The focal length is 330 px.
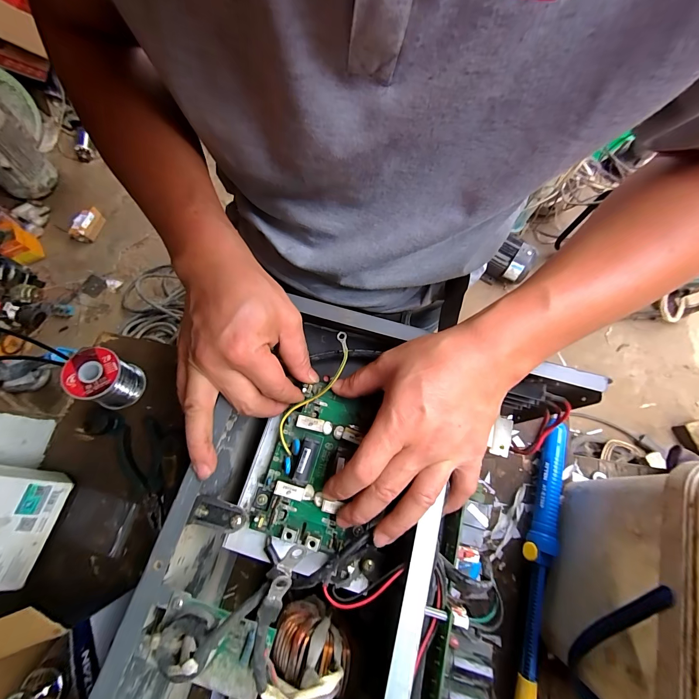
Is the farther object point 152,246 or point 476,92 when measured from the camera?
point 152,246

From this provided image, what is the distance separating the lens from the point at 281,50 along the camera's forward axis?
0.577 feet

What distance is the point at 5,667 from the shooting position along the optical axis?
0.265m

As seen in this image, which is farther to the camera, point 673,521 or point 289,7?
point 673,521

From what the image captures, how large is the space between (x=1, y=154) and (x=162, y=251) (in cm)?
44.1

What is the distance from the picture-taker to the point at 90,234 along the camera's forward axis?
1088 mm

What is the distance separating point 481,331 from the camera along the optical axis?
8.51 inches

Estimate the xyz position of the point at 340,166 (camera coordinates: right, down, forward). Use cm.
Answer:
(-0.6, -13.1, 23.6)

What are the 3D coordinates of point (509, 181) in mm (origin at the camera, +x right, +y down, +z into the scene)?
(101, -106, 209)

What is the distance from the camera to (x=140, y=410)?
0.425 meters

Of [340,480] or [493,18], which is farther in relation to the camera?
[340,480]

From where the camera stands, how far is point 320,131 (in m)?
0.212

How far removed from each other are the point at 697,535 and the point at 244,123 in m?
0.419

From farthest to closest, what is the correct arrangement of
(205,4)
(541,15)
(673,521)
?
(673,521) → (205,4) → (541,15)

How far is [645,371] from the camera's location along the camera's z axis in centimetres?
124.4

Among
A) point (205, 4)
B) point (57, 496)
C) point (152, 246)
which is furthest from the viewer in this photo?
point (152, 246)

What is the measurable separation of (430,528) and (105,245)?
1.355m

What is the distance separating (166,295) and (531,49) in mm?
1239

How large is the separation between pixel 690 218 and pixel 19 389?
1.321 meters

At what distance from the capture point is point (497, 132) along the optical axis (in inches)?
8.03

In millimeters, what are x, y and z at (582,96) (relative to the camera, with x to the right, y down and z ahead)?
(119, -130, 169)

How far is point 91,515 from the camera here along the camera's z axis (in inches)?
14.89
